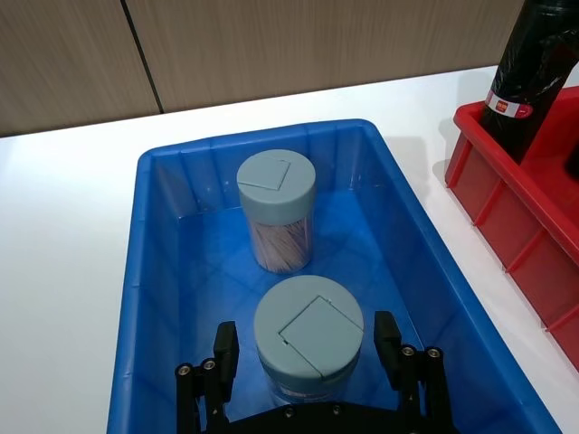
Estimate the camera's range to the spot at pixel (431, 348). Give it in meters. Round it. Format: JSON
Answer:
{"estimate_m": 0.15}
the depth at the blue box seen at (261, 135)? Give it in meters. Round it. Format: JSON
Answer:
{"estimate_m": 0.26}
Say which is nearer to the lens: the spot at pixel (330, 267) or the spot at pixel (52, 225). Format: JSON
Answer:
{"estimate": "spot at pixel (330, 267)"}
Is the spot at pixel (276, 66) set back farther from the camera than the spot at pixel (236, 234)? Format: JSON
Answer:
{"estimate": true}
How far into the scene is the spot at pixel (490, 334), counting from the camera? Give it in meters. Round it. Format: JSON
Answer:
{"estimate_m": 0.16}
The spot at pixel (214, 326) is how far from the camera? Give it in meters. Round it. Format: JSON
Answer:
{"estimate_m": 0.24}
